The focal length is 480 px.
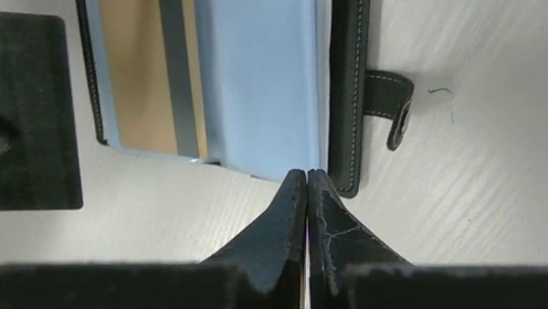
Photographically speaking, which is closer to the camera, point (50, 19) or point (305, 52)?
point (50, 19)

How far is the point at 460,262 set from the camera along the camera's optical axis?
22.7 cm

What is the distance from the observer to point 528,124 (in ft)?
0.616

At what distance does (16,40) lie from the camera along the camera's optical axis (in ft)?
0.557

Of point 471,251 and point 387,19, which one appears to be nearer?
point 387,19

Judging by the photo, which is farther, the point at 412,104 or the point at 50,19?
the point at 412,104

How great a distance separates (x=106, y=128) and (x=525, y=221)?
0.220 meters

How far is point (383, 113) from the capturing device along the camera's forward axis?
210 mm

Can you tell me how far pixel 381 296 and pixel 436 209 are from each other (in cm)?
20.1

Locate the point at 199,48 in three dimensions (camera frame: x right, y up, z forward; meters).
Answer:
(-0.035, 0.051, 0.227)

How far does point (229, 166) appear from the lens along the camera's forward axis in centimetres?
25.1

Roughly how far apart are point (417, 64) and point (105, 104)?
0.167 m

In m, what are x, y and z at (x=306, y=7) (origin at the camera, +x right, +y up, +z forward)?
(0.013, 0.058, 0.183)

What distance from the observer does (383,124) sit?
0.215 meters

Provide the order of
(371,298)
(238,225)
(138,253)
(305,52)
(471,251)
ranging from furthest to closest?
(138,253)
(238,225)
(471,251)
(305,52)
(371,298)

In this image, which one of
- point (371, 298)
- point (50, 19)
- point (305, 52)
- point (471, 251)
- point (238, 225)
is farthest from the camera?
point (238, 225)

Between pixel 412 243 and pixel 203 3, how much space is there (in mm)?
152

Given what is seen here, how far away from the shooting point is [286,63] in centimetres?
20.4

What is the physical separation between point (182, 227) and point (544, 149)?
0.205 m

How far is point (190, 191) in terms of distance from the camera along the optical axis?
28.4 cm

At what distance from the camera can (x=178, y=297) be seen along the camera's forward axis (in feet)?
0.112

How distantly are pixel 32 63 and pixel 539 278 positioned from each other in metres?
0.181

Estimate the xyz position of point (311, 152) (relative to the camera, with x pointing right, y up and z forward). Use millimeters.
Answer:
(17, 1, 217)
